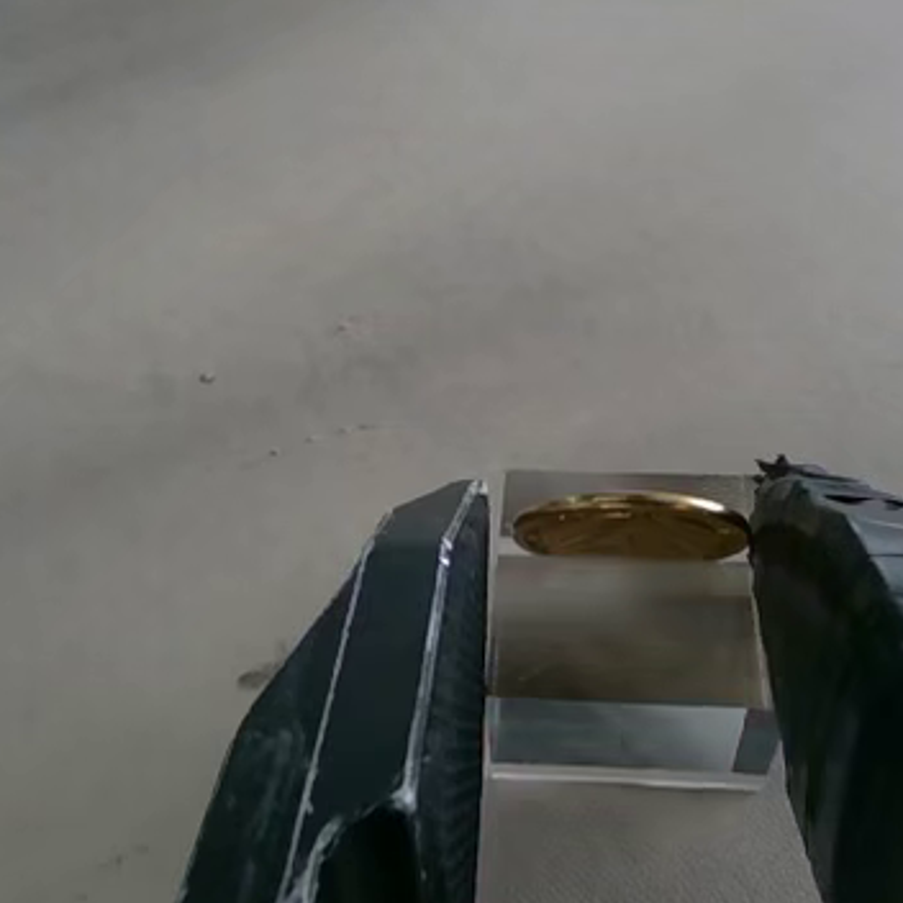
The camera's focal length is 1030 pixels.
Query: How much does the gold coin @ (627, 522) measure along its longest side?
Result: 0.023 meters
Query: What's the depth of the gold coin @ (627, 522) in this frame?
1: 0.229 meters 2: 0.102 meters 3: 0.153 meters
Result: 2
